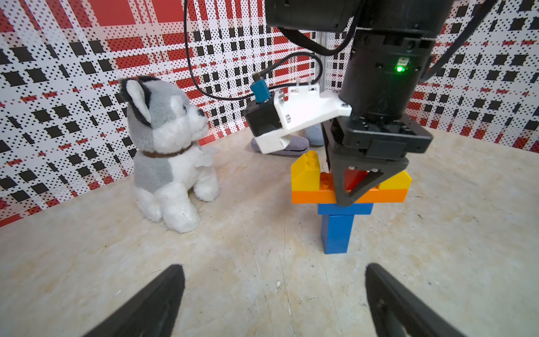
<question>Looking at the image, is the plush husky @ column 166, row 157 situated on the gripper's left or right?
a) right
b) left</question>
<answer>b</answer>
<question>What's the horizontal offset of the blue block @ column 336, row 230 from the tool tip in this view?
a) 8.5 cm left
b) 8.5 cm right</question>
<answer>b</answer>
<question>How much does the wrist need to advance for the fingertips to be even with the blue block @ column 336, row 230?
a) 12.7 cm
b) 7.8 cm</question>
<answer>a</answer>
